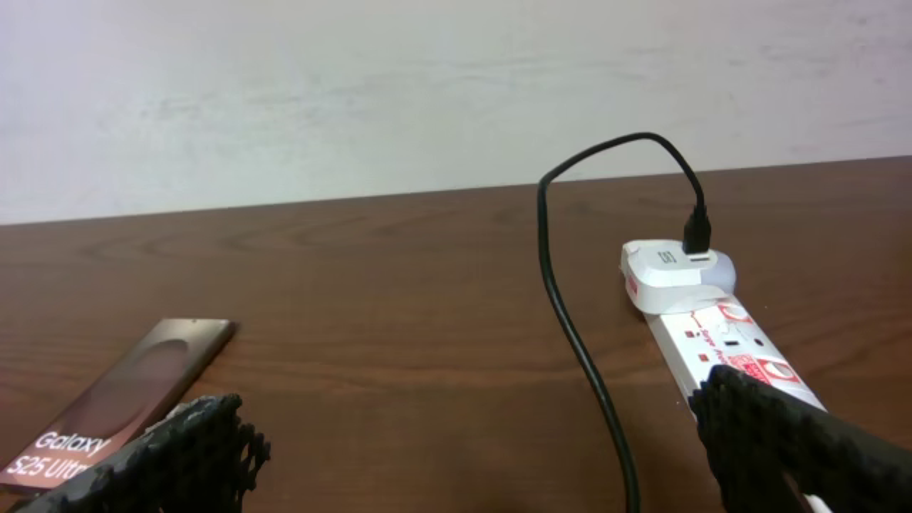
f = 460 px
<question>How far does the white adapter block at (677, 271) lie from the point of view of this shot? A rough figure will do. Say it as you would aloud.</question>
<answer>Thirty-two centimetres.</answer>
<question>How far must I translate sideways so my jaws align with the white adapter block at (677, 271)? A rough figure will do. Say it as you would aloud.</question>
<answer>Right by sixteen centimetres.</answer>
